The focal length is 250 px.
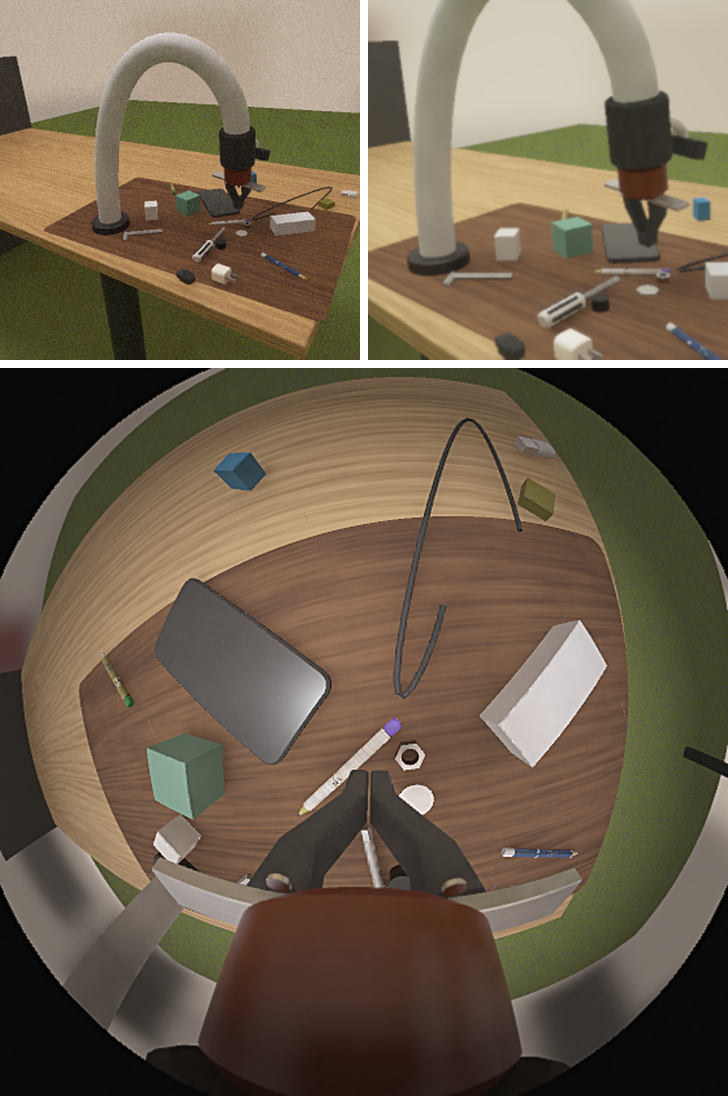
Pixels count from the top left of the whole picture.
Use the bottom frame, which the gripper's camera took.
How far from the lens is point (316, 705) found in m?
0.145

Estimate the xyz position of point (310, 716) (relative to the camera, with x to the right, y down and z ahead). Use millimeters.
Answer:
(-33, -10, 147)

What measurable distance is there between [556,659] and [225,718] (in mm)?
211

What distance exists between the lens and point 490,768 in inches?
5.98

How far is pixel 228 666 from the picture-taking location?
14.4cm

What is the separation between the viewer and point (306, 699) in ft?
0.473

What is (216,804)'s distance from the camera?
18.2cm

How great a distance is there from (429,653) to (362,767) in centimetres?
8.4

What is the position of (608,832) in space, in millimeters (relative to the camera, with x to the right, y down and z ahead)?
(1392, 565, 809)

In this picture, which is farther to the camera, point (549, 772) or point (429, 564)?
point (549, 772)

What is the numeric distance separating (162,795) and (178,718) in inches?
2.64

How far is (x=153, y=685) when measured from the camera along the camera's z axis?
163 millimetres

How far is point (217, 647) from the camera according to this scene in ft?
0.465

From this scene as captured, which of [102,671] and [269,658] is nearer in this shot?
[269,658]

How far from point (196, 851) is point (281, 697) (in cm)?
21.0

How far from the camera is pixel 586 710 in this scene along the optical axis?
5.26 inches

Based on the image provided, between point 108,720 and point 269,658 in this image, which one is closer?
point 269,658

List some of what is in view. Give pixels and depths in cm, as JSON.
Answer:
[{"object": "nut", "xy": [412, 762], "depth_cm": 15.1}, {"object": "pencil", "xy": [536, 853], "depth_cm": 15.7}, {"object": "coin", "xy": [417, 797], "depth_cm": 15.9}, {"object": "pen", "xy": [353, 764], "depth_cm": 15.2}, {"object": "phone", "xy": [241, 671], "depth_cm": 14.4}, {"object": "cap", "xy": [398, 878], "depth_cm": 16.3}]
